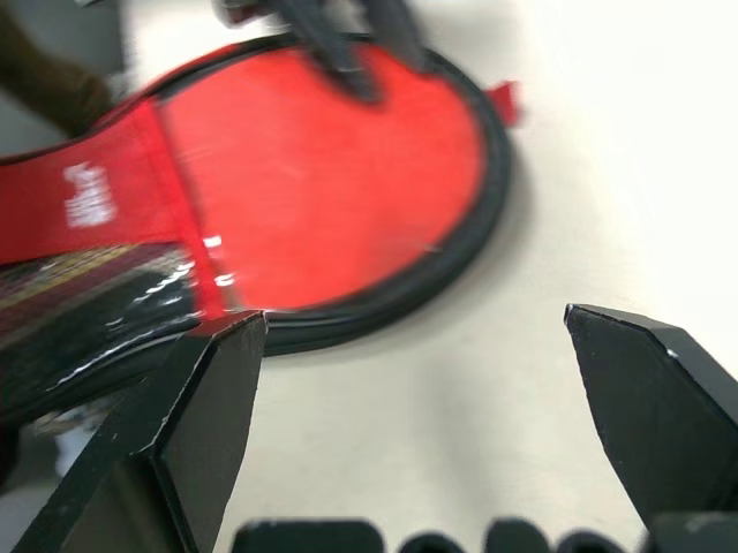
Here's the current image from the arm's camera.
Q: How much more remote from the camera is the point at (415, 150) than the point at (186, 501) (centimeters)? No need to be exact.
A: about 15 cm
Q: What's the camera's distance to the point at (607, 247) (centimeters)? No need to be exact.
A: about 21 cm
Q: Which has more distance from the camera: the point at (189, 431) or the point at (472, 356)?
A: the point at (472, 356)
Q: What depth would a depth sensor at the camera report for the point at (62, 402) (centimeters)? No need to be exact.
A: about 18 cm
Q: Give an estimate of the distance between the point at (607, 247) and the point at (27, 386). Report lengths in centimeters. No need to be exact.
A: about 25 cm
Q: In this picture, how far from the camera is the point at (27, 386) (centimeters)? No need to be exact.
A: about 17 cm
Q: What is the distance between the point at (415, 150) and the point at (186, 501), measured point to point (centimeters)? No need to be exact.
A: about 18 cm
